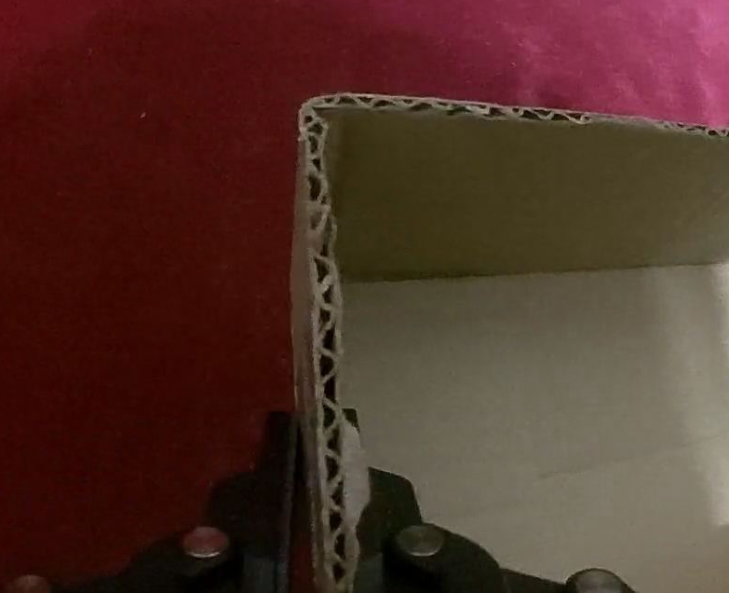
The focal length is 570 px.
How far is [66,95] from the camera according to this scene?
5.94 inches

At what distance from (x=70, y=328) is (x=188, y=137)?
63 mm

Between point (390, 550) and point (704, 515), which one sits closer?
point (390, 550)

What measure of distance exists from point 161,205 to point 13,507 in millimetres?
87

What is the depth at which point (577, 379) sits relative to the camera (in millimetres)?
145

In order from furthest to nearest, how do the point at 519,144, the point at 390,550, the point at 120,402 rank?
the point at 120,402 > the point at 519,144 > the point at 390,550

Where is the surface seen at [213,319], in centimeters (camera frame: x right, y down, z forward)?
(-3.7, 0.6, 13.5)

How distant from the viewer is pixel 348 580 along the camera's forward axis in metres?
0.066

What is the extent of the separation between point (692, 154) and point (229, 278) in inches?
4.39

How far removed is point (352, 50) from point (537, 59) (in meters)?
0.068

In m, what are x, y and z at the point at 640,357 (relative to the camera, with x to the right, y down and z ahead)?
(0.080, 0.018, 0.151)

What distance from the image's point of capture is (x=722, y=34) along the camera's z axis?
0.220 meters

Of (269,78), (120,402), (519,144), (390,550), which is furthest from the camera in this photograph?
(269,78)

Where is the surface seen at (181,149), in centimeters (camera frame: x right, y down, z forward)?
(-5.1, -4.1, 15.0)

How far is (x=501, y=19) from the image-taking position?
0.623ft

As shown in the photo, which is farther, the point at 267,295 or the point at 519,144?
the point at 267,295

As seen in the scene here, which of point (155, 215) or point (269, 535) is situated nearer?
point (269, 535)

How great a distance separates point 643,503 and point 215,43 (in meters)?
0.188

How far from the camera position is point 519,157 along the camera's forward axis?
3.87 inches

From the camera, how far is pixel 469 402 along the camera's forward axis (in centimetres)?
13.8

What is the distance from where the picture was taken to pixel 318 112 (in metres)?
0.085

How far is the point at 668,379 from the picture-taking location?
15.0cm
